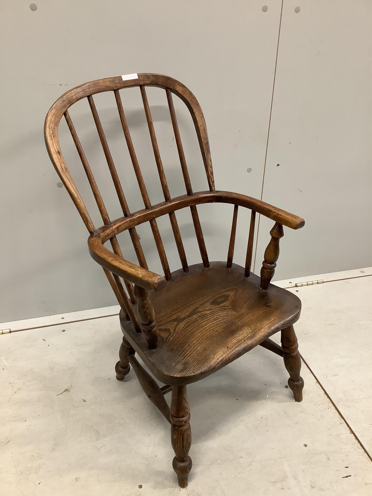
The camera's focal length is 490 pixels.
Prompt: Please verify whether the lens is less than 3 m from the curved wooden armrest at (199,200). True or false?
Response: True

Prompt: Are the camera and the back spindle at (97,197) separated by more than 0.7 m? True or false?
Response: True

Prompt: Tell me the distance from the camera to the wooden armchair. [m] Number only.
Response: 1.29

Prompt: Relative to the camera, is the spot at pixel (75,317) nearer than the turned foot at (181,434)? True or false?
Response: False

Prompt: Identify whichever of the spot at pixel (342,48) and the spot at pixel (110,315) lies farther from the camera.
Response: spot at pixel (110,315)

